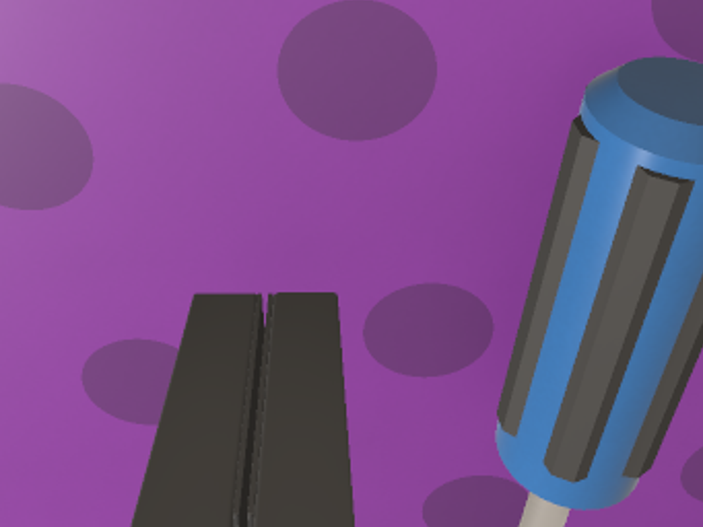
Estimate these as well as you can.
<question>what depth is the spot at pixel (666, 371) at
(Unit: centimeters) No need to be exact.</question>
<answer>12 centimeters</answer>
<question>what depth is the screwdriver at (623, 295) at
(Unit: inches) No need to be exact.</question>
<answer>4 inches</answer>
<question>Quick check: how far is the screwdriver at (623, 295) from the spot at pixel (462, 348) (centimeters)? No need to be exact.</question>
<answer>4 centimeters</answer>
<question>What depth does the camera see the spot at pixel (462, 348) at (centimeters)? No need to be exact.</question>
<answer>15 centimeters</answer>
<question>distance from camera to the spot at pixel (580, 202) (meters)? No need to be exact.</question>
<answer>0.11 meters</answer>
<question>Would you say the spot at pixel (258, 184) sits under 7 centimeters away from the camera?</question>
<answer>nope</answer>
